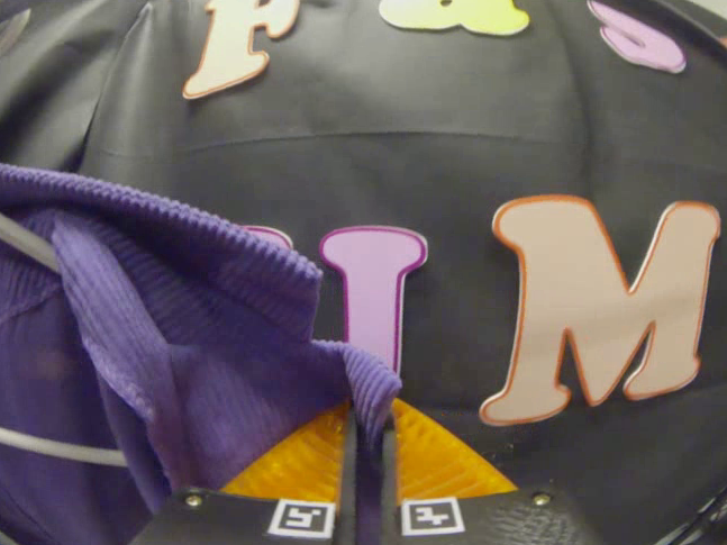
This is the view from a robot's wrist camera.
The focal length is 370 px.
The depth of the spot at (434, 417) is 40 centimetres.
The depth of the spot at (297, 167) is 43 centimetres.
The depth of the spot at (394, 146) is 40 centimetres.
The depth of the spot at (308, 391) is 13 centimetres.
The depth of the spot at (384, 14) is 43 centimetres.
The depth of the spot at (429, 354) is 39 centimetres.
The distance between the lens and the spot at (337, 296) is 41 centimetres.
